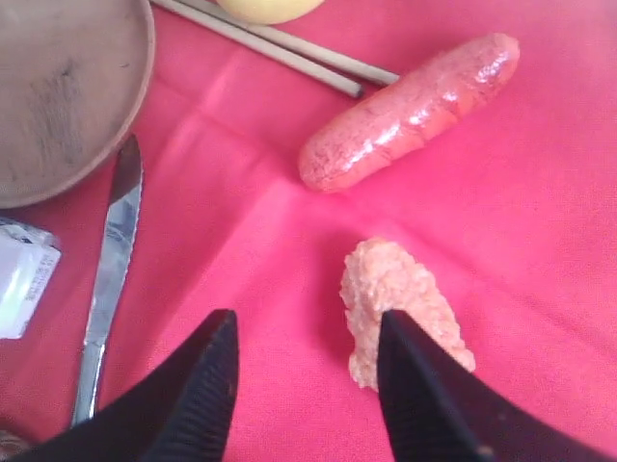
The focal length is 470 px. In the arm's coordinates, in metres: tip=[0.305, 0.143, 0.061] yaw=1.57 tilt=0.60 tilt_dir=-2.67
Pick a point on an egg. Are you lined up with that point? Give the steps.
Egg: pixel (281, 13)
Where the gripper would land if lowered straight down: (353, 330)
Error right in the image ~ -0.035 m
Error up in the image ~ 0.137 m
Image right, in the arm's axes = (cos(yaw), sin(yaw)) = (cos(1.57), sin(1.57)) = (0.001, 1.000)
Image up, in the arm's axes = (-sin(yaw), cos(yaw)) = (-1.000, 0.001)
Move = error right * image right + error up * image up = -0.035 * (0.001, 1.000) + 0.137 * (-1.000, 0.001) = (-0.137, -0.035) m
New position = tip + move = (0.305, 0.143) + (-0.137, -0.035) = (0.168, 0.108) m
Length of the move = sqrt((-0.137)**2 + (-0.035)**2) = 0.141 m
Lined up (within 0.02 m)? 0.141 >= 0.02, so no
